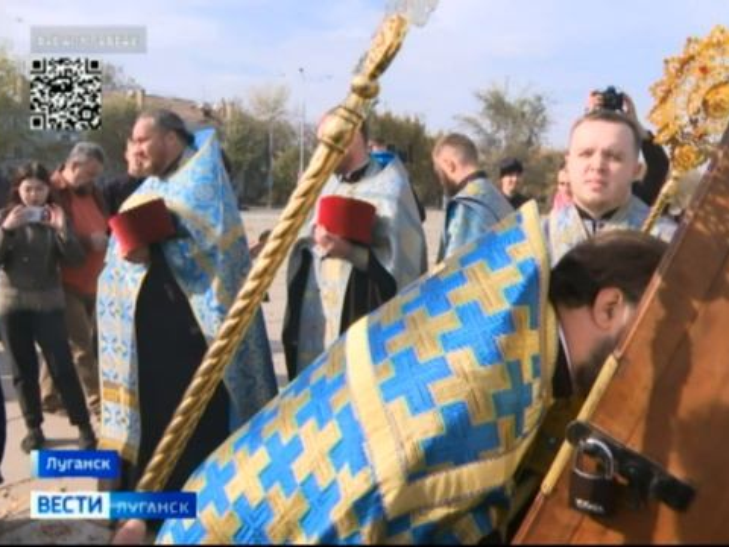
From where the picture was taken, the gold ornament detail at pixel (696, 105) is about 3.30 meters away.
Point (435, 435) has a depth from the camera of 2.74 meters.
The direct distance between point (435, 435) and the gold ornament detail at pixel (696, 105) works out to 1.16 meters.
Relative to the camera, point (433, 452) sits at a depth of 2.74 meters.
